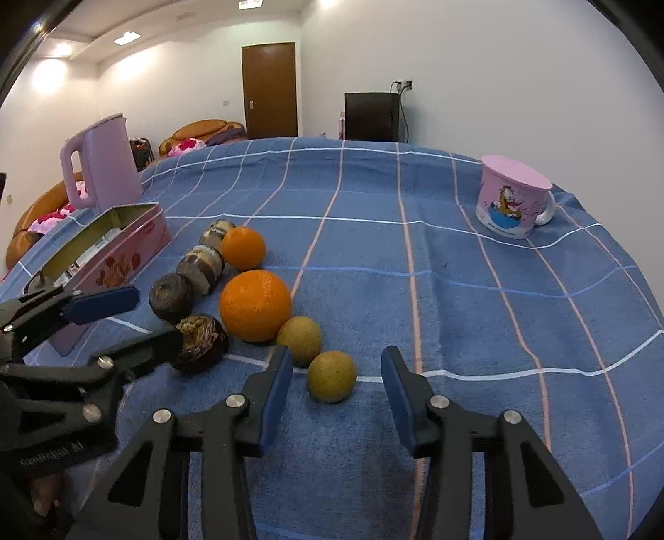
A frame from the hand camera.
When painting this scene from back to front, would the yellow-green fruit at (330, 377) be painted before the cartoon mug?
no
Cropping steadily from the right border, which object starts losing pixels first: the cartoon mug or the yellow-green fruit at (330, 377)?
the cartoon mug
Does the cartoon mug lie within pixel columns 0 to width / 2?
no
Starting at the camera, which would the arm touch after the shorter straight move, the cartoon mug or the orange at (254, 302)?
the orange
Would the cartoon mug have a bigger row number than the yellow-green fruit at (330, 377) in an image array where row 0 is the top?
no
